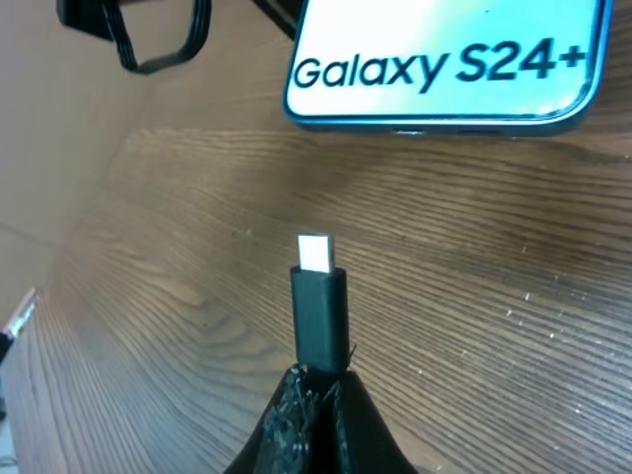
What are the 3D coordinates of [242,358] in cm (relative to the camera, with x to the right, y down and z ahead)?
(-4.9, 8.3, 29.2)

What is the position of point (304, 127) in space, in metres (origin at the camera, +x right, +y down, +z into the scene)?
(-0.003, -0.029, 0.113)

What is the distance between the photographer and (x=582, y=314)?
166 mm

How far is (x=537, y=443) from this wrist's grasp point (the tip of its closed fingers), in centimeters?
11.3

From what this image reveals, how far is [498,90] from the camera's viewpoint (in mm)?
85

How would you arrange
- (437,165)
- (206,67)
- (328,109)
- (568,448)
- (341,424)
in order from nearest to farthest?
(341,424)
(328,109)
(568,448)
(437,165)
(206,67)

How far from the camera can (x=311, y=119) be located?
0.355ft

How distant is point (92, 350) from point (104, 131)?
0.35m

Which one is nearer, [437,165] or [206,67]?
[437,165]

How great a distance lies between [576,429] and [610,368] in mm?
26

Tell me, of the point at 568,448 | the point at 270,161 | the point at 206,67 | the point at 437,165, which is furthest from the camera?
the point at 206,67

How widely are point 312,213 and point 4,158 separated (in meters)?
0.52

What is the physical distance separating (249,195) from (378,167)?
135 millimetres

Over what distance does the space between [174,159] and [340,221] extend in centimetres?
31.1

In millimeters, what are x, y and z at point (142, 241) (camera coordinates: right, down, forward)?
(-192, 5, 484)

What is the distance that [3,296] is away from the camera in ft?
2.05

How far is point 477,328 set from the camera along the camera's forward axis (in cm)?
19.2

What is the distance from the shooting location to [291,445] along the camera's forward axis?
0.06 metres

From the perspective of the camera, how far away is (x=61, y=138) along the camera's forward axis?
62.7cm

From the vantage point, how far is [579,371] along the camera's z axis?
0.521 feet

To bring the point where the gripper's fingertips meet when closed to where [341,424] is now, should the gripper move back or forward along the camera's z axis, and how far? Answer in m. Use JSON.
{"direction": "back", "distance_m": 0.027}

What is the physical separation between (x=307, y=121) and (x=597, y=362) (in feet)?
0.46

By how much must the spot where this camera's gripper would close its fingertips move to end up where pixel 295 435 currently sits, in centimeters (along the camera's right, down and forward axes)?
(-0.7, -0.5, -3.1)

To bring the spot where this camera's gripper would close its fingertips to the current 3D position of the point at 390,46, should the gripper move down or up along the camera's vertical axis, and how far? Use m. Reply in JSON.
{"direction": "up", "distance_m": 0.079}

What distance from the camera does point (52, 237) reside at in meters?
0.65

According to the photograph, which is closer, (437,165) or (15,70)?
(437,165)

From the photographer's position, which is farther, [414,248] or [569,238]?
[414,248]
